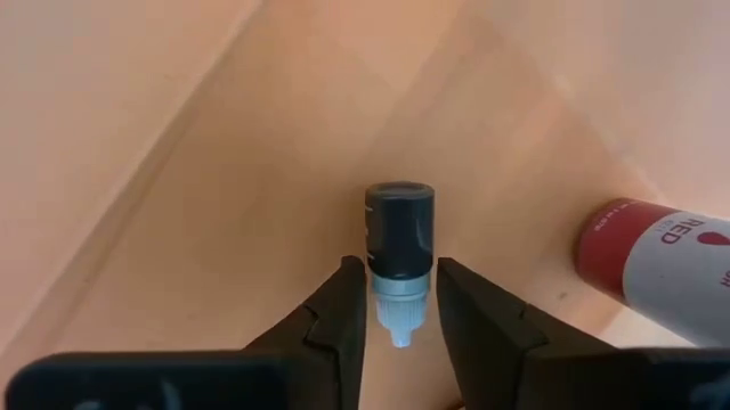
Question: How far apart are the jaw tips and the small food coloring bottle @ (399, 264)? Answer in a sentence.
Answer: Distance from the claw tips to the small food coloring bottle @ (399, 264) is estimated at 1.4 centimeters.

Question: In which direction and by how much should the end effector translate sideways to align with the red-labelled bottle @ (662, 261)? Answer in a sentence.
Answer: The left/right gap between the gripper fingers and the red-labelled bottle @ (662, 261) measures 7.2 centimeters to the right.

